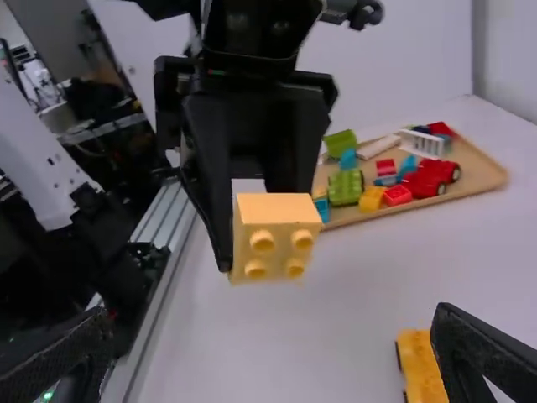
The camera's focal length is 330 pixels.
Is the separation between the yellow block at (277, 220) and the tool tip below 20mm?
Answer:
no
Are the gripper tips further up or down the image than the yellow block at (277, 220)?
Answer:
down
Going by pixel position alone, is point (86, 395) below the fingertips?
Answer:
yes
